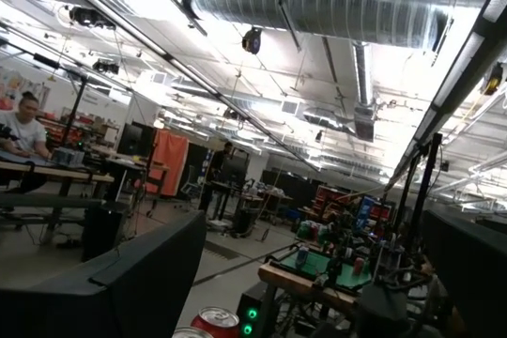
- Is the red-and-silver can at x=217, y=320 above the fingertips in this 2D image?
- no
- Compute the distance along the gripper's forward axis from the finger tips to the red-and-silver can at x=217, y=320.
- approx. 20.2 cm
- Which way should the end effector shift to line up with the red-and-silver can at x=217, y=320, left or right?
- left
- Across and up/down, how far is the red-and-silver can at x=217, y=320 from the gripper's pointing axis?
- 10.3 cm left; 25.7 cm down
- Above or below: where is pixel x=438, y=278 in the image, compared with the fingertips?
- below
